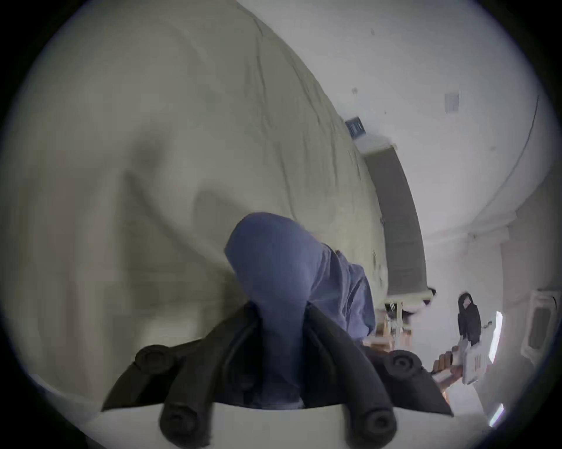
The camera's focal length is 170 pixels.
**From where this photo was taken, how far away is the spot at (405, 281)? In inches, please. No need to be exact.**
32 inches

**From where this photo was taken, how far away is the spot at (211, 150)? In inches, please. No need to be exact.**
6 inches

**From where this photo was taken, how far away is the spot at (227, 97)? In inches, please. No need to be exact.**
7 inches

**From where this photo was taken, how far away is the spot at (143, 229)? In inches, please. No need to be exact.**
4 inches

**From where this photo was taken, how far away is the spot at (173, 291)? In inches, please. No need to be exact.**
4 inches

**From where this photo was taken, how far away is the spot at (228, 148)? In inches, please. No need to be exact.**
7 inches

